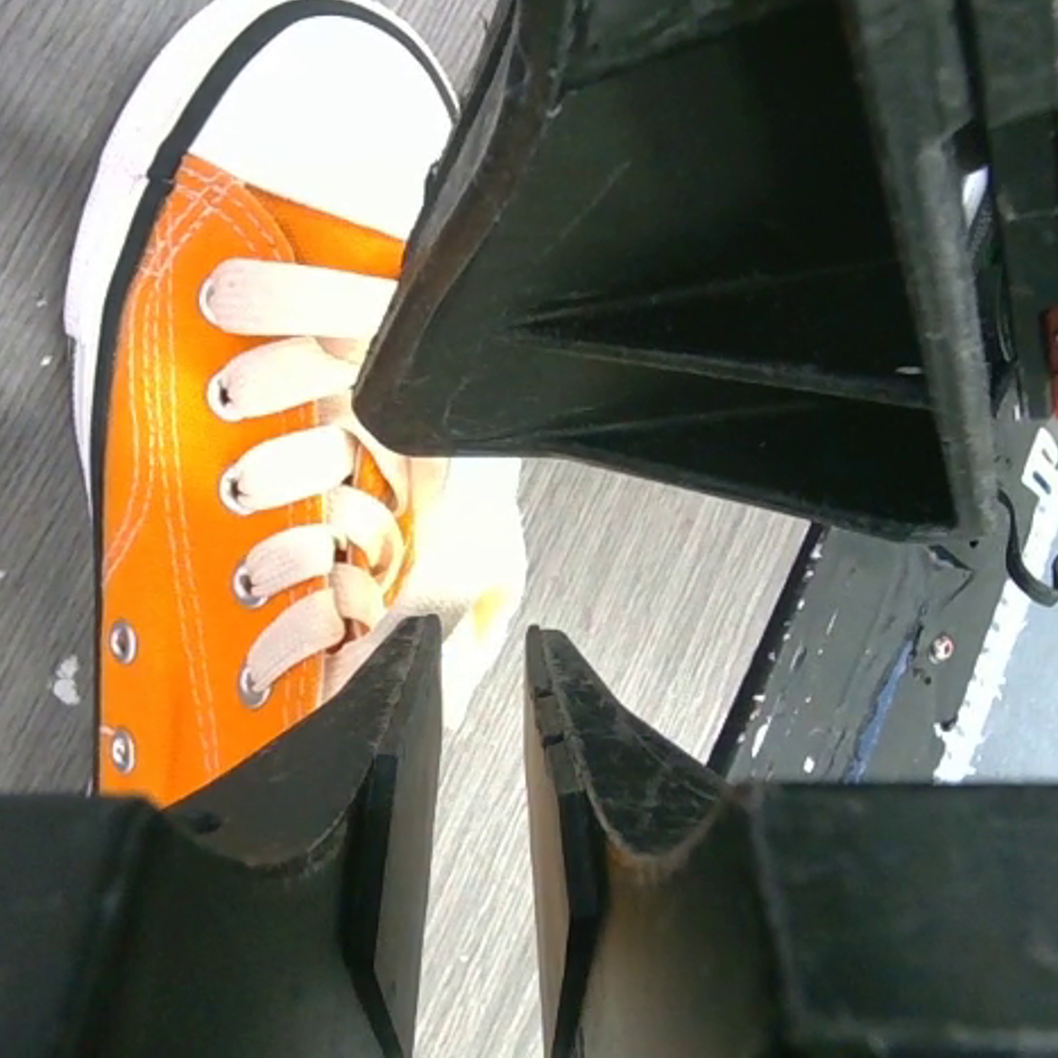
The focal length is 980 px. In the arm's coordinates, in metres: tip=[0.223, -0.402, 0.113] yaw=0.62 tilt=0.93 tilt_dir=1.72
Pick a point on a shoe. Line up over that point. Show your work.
Shoe: at (284, 535)
Spot straight below the gripper: (377, 606)
Error right in the image ≈ -0.017 m
Error up in the image ≈ 0.014 m
Image right, in the arm's axes = (cos(yaw), sin(yaw)) = (cos(0.62), sin(0.62)) = (0.814, 0.581)
Image up, in the arm's axes = (-sin(yaw), cos(yaw)) = (-0.581, 0.814)
Move = error right × image right + error up × image up = -0.017 × (0.814, 0.581) + 0.014 × (-0.581, 0.814) = (-0.022, 0.002) m
Target = tip + move = (0.223, -0.402) + (-0.022, 0.002) = (0.201, -0.400) m
Length of the move = √((-0.022)² + 0.002²) = 0.022 m
Lined up before moving (within 0.02 m)? 0.022 ≥ 0.02, so no
